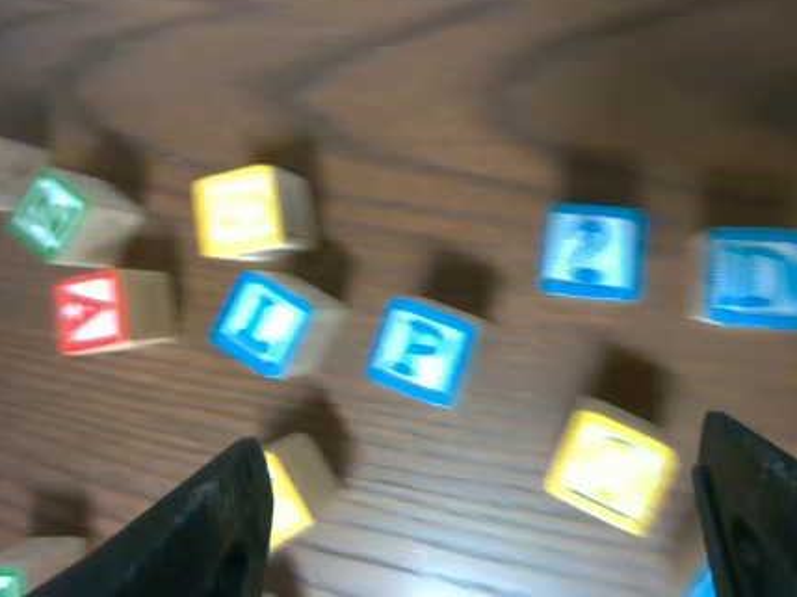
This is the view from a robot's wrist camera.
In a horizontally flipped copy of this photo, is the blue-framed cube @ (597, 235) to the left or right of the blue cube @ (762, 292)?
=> right
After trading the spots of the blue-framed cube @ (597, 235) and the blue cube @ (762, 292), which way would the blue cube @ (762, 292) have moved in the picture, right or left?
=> left
